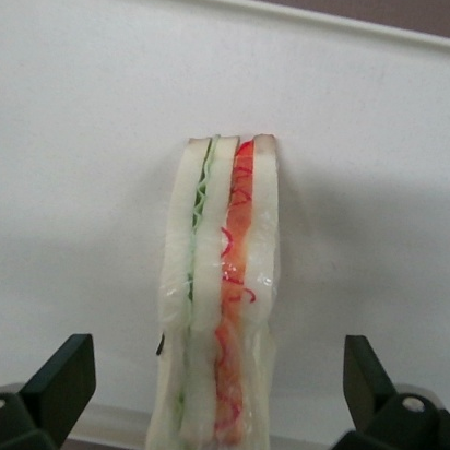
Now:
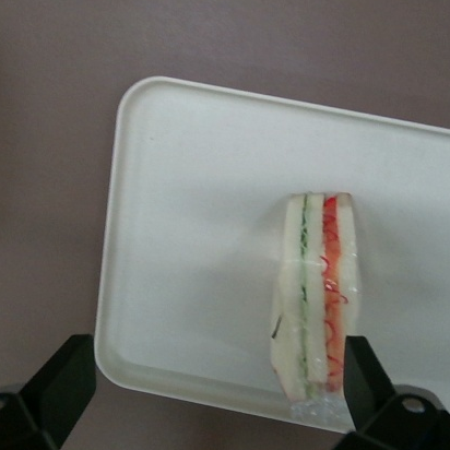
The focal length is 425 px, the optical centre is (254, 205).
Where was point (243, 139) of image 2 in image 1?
[114, 54]
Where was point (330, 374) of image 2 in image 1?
[217, 425]
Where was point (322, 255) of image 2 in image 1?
[224, 226]
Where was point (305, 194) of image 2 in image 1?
[209, 139]
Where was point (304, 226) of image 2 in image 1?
[202, 185]
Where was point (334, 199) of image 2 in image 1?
[251, 144]
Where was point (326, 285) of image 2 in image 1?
[224, 273]
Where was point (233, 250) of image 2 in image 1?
[111, 223]
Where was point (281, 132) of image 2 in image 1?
[170, 43]
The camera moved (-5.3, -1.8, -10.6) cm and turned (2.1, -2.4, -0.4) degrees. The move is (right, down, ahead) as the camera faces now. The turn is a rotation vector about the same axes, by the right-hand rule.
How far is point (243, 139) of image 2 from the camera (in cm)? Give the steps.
In image 1: (114, 54)
Lens distortion: small
With the camera's turn undone = (114, 54) rotated by (-2.1, 2.4, 0.4) degrees = (136, 72)
Disparity in x = 136 - 243 = -107 px
Pixels from centre = 136 - 254 = -118 px
Depth = (focal length · move right - pixels from centre · move ahead) / disparity = (425 · (-5.3) - (-118) · (-10.6)) / (-107) = (-2252.5 - 1250.8) / (-107) = -3503.3 / (-107) = 32.7 cm
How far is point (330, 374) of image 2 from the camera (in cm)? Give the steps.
In image 1: (217, 425)
Lens distortion: small
With the camera's turn undone = (217, 425) rotated by (-2.1, 2.4, 0.4) degrees = (233, 444)
Disparity in x = 233 - 330 = -97 px
Pixels from centre = 233 - 254 = -21 px
Depth = (focal length · move right - pixels from centre · move ahead) / disparity = (425 · (-5.3) - (-21) · (-10.6)) / (-97) = (-2252.5 - 222.6) / (-97) = -2475.1 / (-97) = 25.5 cm
